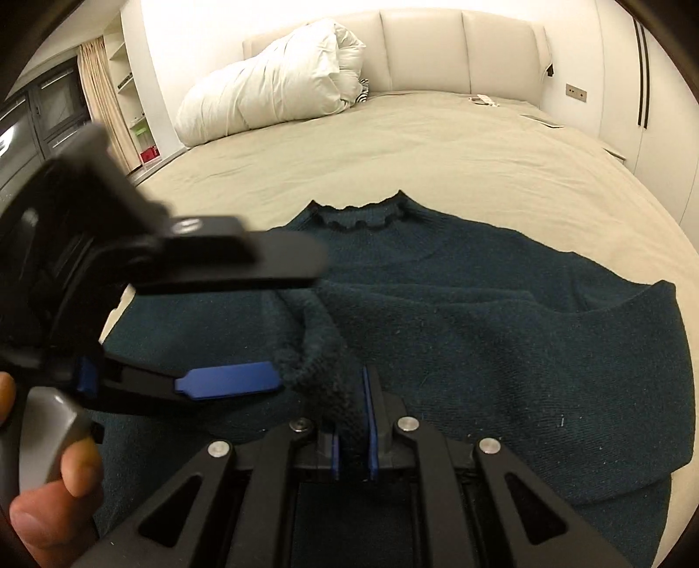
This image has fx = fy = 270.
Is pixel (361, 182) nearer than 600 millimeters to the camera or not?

yep

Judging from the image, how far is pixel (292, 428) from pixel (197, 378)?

88 millimeters

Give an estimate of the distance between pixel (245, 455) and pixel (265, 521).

31 millimeters

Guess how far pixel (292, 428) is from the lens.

82 millimeters

